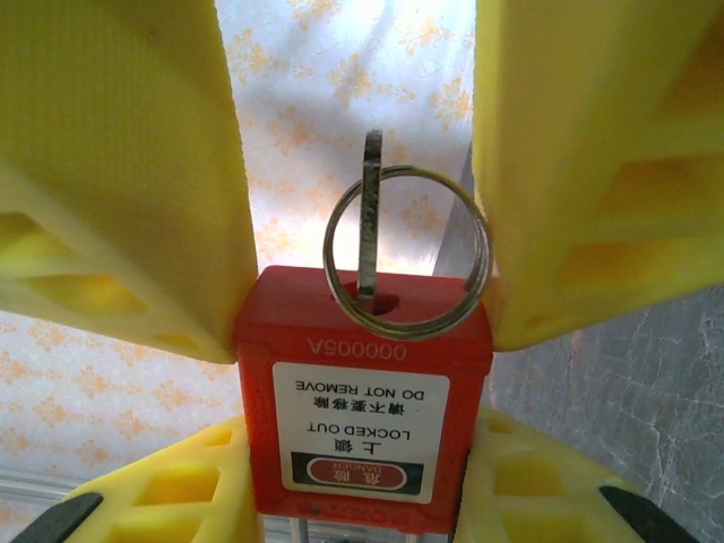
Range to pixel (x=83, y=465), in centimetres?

Maybe 75 cm.

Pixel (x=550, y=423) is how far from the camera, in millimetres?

About 259 mm from the camera.

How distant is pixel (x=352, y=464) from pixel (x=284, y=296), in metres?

0.03 m or so.

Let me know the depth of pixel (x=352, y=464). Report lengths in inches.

I'd estimate 3 in.

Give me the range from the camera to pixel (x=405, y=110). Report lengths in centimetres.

It's roughly 53 cm from the lens.

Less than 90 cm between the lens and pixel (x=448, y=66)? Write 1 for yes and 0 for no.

1

